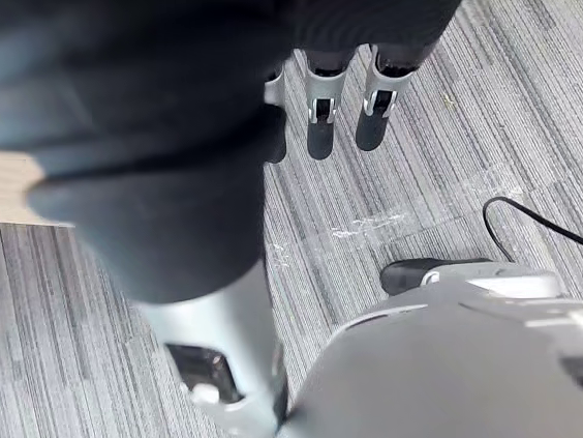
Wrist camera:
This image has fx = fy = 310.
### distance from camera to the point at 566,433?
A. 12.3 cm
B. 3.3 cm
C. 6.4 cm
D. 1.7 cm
C

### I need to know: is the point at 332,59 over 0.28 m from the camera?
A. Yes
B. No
B

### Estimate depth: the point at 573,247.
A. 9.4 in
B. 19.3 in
B

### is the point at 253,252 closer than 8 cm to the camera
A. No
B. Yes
B

